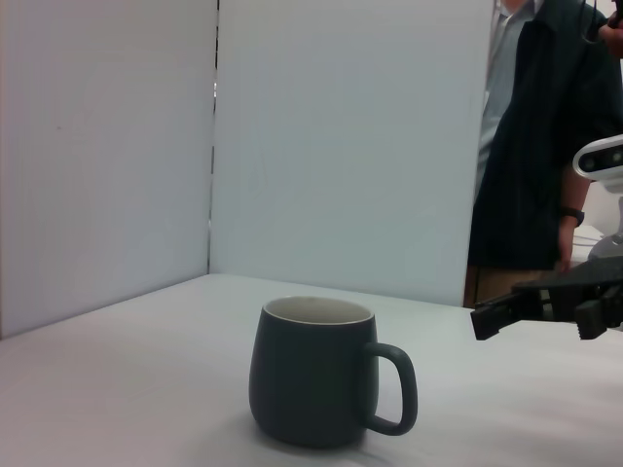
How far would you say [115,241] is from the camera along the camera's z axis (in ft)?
2.389

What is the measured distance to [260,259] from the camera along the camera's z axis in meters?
0.926

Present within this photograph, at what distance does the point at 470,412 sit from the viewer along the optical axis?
481 mm

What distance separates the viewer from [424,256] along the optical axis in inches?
33.02

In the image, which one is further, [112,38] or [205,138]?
[205,138]

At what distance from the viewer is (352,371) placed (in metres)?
0.400

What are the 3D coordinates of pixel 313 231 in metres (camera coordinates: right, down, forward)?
(0.014, -0.008, 0.888)

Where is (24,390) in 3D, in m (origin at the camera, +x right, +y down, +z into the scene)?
(-0.222, 0.123, 0.474)

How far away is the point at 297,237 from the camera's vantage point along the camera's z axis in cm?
89.9

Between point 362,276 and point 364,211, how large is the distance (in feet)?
0.318

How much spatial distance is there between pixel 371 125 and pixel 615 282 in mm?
497

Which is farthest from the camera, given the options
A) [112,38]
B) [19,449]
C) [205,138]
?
[205,138]

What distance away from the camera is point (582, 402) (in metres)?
0.515

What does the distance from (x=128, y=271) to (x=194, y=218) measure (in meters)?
0.158

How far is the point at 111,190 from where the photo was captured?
2.330ft

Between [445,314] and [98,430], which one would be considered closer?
[98,430]

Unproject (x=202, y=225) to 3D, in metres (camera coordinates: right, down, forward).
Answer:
(-0.157, -0.017, 0.914)

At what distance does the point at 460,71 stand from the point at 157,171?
0.422 meters

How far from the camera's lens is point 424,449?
414mm

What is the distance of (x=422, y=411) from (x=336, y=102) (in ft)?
1.642

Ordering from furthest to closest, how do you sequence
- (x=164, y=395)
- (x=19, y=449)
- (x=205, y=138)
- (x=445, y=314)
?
1. (x=205, y=138)
2. (x=445, y=314)
3. (x=164, y=395)
4. (x=19, y=449)

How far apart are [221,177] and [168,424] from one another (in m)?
0.549

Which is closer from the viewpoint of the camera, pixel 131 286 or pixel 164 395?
pixel 164 395
